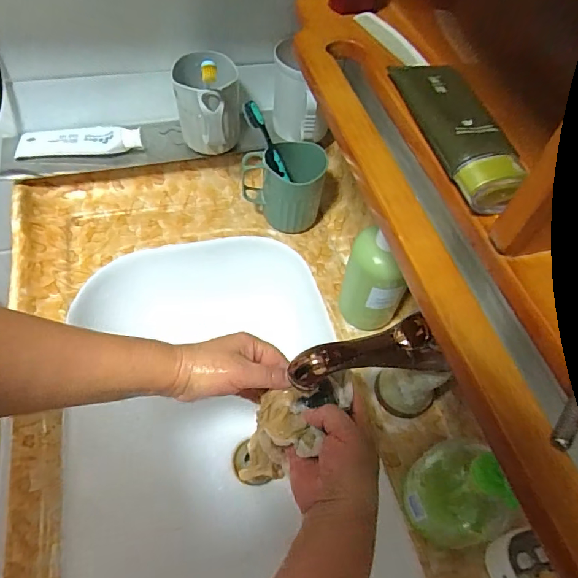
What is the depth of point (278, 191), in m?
0.576
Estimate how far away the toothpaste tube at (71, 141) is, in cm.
61.1
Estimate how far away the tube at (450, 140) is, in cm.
32.6
